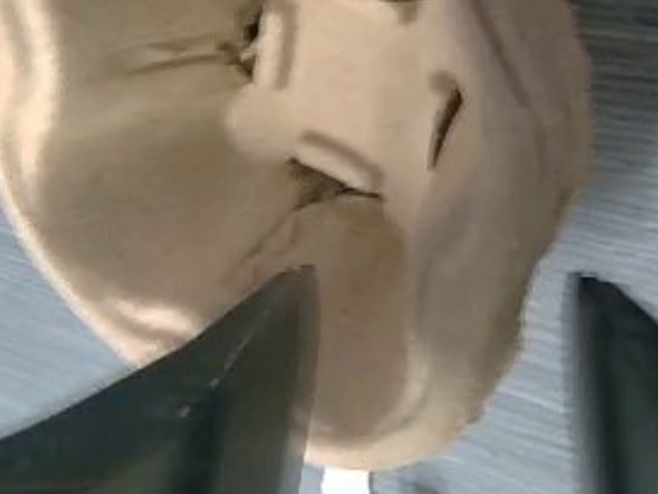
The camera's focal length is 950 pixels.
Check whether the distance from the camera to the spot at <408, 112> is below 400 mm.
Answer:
Yep.
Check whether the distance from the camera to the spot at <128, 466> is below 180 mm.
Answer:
Yep.
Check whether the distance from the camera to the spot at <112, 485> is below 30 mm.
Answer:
Nope.
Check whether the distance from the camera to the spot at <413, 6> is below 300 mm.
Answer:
Yep.
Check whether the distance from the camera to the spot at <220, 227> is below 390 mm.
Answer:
Yep.
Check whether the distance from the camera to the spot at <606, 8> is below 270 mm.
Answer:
Yep.
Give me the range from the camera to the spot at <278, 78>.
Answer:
About 186 mm.
